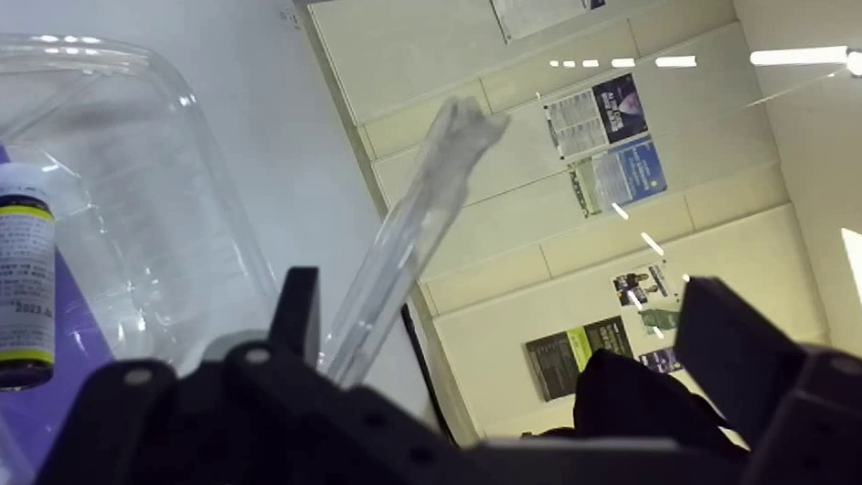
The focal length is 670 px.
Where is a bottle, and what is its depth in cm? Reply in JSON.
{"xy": [14, 339], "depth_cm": 21.7}
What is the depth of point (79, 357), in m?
0.28
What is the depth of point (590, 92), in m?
4.71
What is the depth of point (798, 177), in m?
4.50
